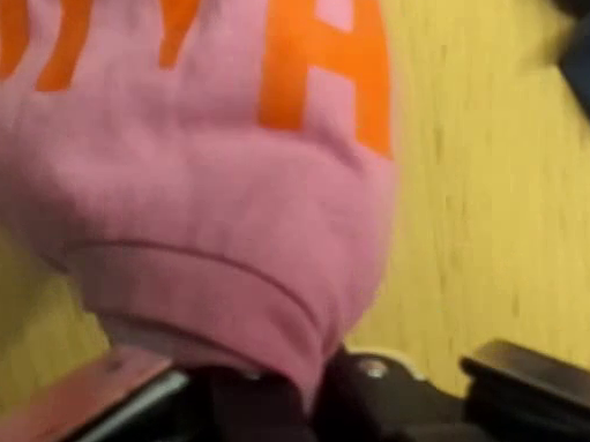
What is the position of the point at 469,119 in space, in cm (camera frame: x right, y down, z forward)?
(6.2, -3.7, 33.2)

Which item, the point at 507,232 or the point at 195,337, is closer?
the point at 195,337

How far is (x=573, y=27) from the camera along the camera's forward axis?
1.082 ft

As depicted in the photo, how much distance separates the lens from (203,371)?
0.132m

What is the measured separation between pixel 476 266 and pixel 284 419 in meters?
0.248

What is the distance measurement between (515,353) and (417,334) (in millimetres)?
212

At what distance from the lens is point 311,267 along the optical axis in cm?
13.5

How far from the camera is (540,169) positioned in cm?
34.3

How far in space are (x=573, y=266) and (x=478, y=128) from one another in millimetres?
69

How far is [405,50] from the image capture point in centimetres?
31.9

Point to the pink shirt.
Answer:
(146, 122)

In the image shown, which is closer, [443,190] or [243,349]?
[243,349]

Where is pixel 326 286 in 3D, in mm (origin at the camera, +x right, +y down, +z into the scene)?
(5, 10, 136)

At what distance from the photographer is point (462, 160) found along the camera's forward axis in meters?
0.336

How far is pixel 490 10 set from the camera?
1.056 feet

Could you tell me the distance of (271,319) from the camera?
131mm

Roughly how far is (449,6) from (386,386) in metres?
0.219
